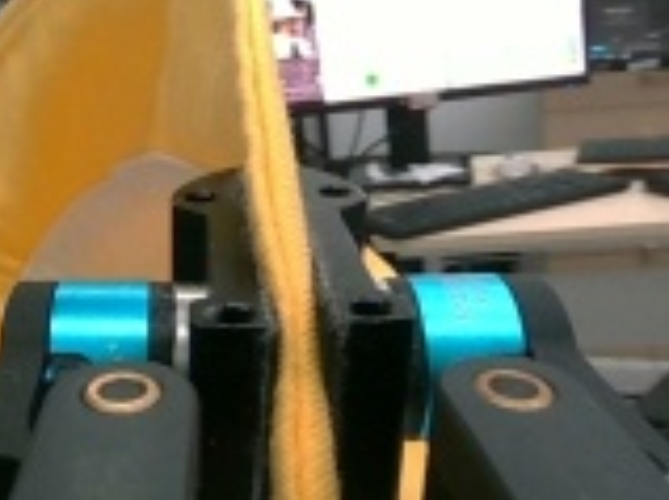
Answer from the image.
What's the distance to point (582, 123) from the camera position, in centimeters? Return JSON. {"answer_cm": 242.1}
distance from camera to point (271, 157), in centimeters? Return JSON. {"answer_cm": 10.4}
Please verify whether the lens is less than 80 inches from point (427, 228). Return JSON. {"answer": true}
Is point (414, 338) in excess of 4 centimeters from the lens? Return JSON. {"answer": true}
